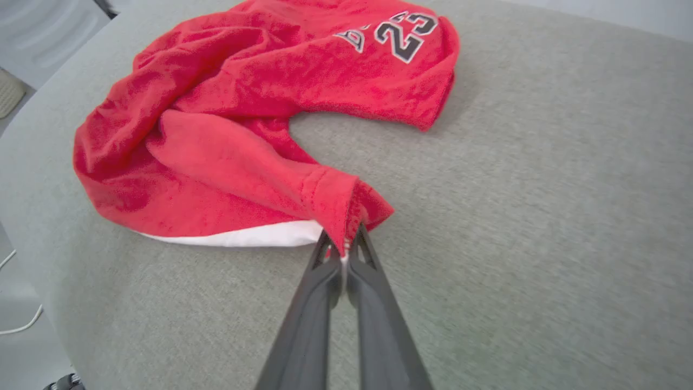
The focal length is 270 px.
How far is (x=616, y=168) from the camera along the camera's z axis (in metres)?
0.144

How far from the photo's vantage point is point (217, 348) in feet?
0.502

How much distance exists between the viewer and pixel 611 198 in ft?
0.453

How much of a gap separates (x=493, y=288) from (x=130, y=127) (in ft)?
0.851

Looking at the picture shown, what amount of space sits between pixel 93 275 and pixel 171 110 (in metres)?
0.141

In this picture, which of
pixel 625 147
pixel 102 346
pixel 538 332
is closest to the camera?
pixel 538 332

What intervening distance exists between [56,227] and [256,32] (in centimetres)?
24.8

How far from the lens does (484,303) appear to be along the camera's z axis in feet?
0.424

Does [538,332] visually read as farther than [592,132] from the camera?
No

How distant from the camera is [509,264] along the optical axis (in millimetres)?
134

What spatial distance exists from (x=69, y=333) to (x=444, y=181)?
0.288m

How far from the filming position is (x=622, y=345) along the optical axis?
11.2 cm

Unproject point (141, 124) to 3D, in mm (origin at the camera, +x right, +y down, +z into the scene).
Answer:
(-150, -52, 193)

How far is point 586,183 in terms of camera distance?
0.144 meters

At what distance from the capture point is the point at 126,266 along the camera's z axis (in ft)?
0.623

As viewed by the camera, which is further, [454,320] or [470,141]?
[470,141]

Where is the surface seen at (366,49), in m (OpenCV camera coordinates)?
(0.015, -0.099, 0.179)

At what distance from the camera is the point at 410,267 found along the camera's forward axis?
142 millimetres

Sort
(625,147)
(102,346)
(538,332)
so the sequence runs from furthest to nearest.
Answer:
(102,346), (625,147), (538,332)

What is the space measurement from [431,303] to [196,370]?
14.0 centimetres

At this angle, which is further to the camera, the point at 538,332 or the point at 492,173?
the point at 492,173

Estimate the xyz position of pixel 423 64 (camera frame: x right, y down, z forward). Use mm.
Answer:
(51, -86, 173)

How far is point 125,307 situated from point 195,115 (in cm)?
14.3
